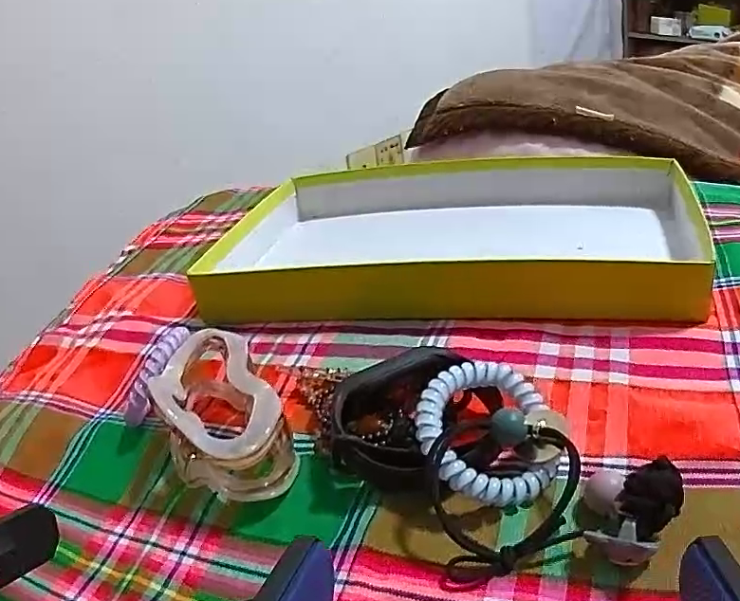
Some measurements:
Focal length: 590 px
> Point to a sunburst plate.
No sunburst plate in this image.
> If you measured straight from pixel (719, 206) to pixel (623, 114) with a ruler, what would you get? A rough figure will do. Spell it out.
Twenty-three centimetres.
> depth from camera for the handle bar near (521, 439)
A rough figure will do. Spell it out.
Handle bar not visible.
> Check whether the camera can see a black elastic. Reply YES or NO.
YES.
